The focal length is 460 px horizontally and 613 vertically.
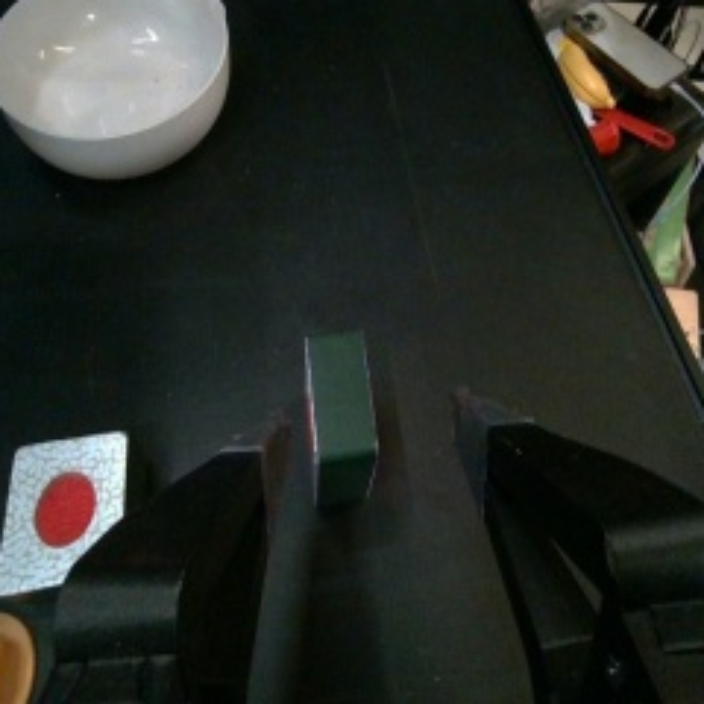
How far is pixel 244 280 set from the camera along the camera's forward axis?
0.793 ft

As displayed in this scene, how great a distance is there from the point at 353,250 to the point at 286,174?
0.191 feet

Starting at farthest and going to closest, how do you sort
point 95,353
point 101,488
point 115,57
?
point 115,57 → point 95,353 → point 101,488

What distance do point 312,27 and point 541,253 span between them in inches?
8.07

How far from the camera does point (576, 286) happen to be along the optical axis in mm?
255

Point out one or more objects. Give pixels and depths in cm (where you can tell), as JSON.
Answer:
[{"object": "dark green block", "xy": [344, 420]}, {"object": "white bowl", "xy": [104, 68], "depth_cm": 28.4}]

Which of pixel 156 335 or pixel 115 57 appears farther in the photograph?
pixel 115 57

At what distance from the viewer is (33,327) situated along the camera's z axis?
0.223 metres

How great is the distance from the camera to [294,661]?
17.5cm

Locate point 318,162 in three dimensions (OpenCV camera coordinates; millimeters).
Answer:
(-20, -86, 278)

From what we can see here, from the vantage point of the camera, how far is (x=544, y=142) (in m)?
0.299

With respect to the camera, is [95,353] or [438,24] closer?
[95,353]

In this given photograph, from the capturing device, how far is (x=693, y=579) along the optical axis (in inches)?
2.80

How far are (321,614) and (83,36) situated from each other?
0.292 meters

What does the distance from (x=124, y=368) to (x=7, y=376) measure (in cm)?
5.2

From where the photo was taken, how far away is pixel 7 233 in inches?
9.61

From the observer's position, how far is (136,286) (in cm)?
23.7

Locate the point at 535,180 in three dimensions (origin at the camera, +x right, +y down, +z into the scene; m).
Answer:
(0.115, -0.081, 0.285)
